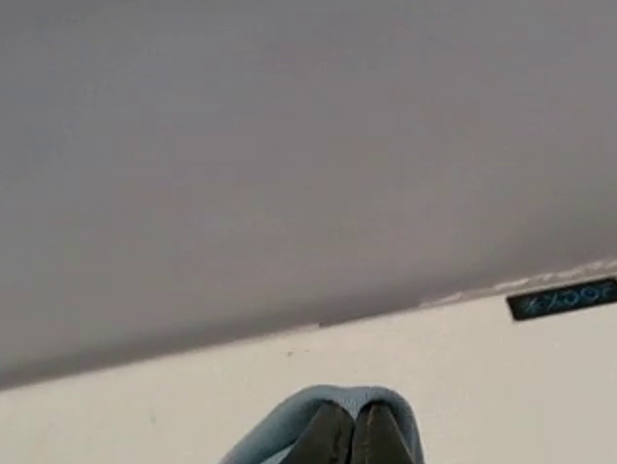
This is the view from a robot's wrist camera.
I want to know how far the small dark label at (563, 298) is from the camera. 69 centimetres, roughly.
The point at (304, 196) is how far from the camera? It's about 64 centimetres away.
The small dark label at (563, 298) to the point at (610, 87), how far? Roughly 20 centimetres.
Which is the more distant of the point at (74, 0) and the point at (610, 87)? The point at (610, 87), it's more distant.
